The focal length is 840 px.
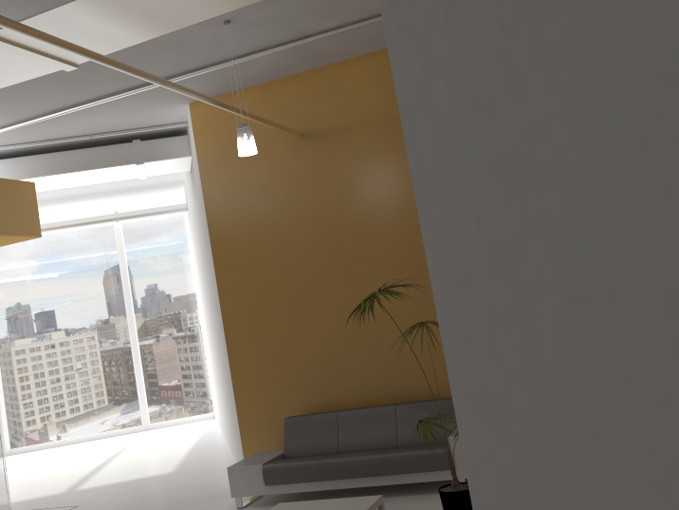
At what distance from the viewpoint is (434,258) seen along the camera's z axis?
70.4 inches

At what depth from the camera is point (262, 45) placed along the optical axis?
8254 mm

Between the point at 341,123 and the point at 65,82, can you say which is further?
the point at 341,123

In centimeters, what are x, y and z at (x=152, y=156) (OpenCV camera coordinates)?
(-247, -130, 1090)

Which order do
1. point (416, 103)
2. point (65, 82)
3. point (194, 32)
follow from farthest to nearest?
point (65, 82) → point (194, 32) → point (416, 103)

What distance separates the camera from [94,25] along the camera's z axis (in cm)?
571

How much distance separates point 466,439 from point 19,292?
1667 cm

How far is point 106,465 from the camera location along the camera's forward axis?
42.9ft

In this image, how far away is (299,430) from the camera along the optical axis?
29.5ft

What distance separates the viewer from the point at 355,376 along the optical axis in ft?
30.2

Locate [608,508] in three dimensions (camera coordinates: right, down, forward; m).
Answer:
(0.37, 0.35, 1.22)

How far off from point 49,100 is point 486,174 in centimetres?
818

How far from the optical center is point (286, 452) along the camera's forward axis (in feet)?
29.3

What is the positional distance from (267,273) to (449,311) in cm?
787

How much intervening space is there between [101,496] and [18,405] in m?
7.22

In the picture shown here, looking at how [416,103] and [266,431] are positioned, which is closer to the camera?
[416,103]

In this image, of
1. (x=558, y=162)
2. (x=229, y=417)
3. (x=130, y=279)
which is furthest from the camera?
(x=130, y=279)

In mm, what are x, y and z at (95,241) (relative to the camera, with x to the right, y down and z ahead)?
(-5125, -274, 17366)

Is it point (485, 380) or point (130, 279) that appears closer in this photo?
point (485, 380)

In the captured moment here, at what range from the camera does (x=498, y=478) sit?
163 centimetres

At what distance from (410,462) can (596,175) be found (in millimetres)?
7106

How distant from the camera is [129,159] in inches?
427

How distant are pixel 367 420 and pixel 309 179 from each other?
2695 mm
